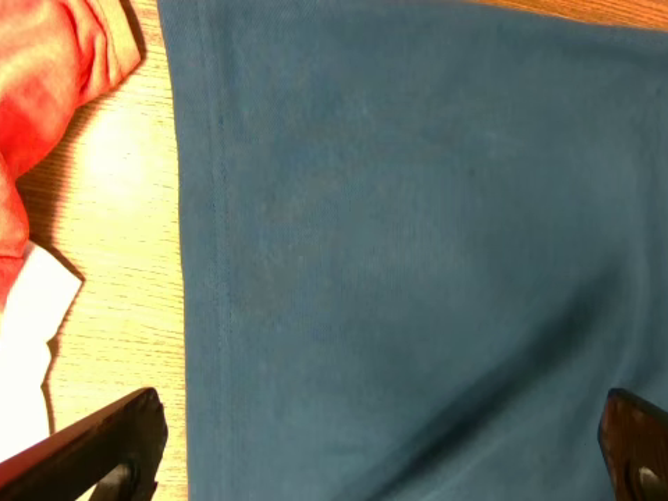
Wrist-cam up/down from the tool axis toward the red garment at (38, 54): up
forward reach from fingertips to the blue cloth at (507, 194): 151 mm
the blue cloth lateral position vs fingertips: right by 63 mm
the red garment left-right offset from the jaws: left by 135 mm
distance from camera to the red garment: 175 mm
